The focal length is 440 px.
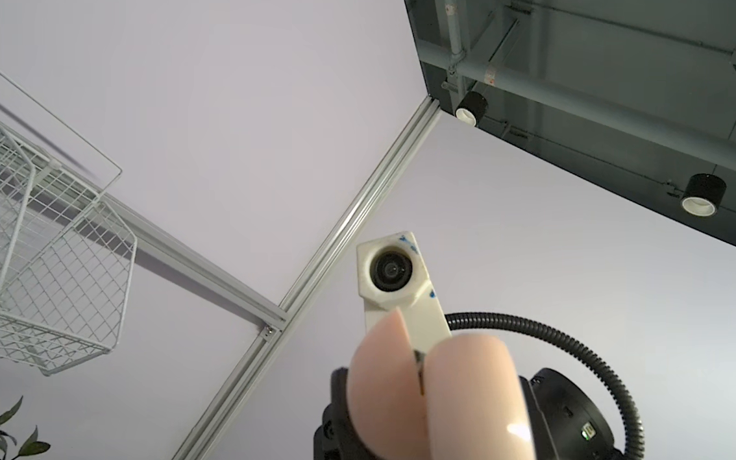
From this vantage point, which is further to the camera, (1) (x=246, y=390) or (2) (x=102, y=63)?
(1) (x=246, y=390)

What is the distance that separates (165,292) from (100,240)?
0.140 m

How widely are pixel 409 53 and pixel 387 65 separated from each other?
0.073 meters

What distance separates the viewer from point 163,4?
47.3cm

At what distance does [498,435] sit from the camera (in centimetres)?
7.8

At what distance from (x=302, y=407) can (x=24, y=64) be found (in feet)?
2.017

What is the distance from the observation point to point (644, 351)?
26.56 inches

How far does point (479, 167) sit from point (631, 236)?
1.023 feet

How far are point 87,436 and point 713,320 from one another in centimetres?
95.9

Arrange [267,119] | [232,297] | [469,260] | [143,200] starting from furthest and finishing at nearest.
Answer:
[469,260]
[232,297]
[267,119]
[143,200]

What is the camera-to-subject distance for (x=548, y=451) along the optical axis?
0.539 feet

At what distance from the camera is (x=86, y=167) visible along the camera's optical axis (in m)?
0.473

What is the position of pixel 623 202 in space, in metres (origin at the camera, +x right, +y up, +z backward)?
(0.482, 0.048, -0.785)

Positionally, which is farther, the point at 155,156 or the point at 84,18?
the point at 155,156

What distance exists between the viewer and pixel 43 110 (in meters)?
0.426

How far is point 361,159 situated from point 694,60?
7.215ft

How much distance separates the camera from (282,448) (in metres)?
0.780

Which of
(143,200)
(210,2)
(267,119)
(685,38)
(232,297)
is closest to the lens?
(210,2)

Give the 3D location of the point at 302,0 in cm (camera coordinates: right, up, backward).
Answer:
(-8.5, 29.0, -61.0)

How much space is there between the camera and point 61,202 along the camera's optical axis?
45.0cm

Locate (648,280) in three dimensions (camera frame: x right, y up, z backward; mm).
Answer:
(487, -82, -717)

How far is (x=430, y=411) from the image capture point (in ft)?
0.279

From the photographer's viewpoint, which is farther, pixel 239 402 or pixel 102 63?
pixel 239 402
